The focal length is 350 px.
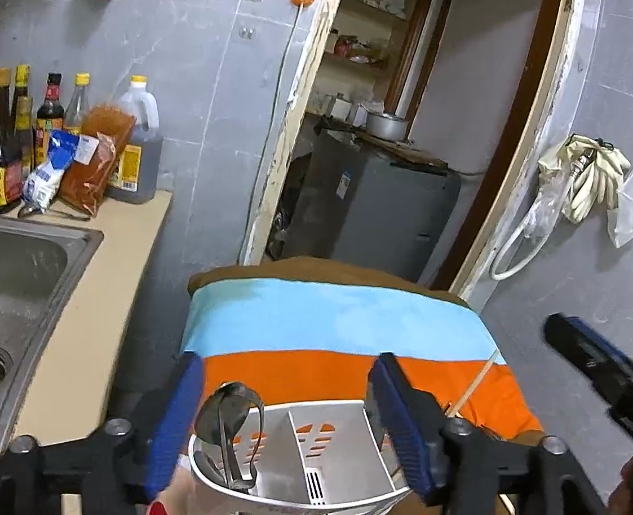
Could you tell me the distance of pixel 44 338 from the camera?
0.945 feet

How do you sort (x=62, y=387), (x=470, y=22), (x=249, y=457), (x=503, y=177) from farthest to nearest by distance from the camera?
(x=470, y=22) → (x=503, y=177) → (x=62, y=387) → (x=249, y=457)

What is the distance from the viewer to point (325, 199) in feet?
4.721

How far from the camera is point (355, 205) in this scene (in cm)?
125.0

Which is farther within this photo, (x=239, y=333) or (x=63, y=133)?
(x=63, y=133)

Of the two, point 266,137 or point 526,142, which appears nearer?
point 266,137

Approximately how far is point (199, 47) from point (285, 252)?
1.337 metres

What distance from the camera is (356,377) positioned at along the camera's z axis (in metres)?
0.405

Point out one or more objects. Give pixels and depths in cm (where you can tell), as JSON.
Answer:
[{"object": "doorway", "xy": [424, 102], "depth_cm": 173.9}, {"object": "white slotted utensil holder", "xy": [295, 491], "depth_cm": 18.9}, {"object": "striped cloth", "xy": [322, 328], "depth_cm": 46.1}, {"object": "beige counter", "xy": [80, 372], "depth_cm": 28.2}, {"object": "wooden chopstick", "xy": [474, 384]}]

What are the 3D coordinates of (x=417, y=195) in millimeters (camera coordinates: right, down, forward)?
(400, -243, 1312)

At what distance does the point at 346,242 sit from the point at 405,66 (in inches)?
48.85

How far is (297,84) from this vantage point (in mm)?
674

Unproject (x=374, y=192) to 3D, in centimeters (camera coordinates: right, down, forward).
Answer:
(21.3, -23.8, 124.1)

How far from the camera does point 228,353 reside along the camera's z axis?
1.233 ft

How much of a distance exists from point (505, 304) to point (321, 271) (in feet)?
2.620

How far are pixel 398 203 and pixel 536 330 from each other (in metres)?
0.691

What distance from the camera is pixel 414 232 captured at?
4.617 feet

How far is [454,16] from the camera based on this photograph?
1.475 m
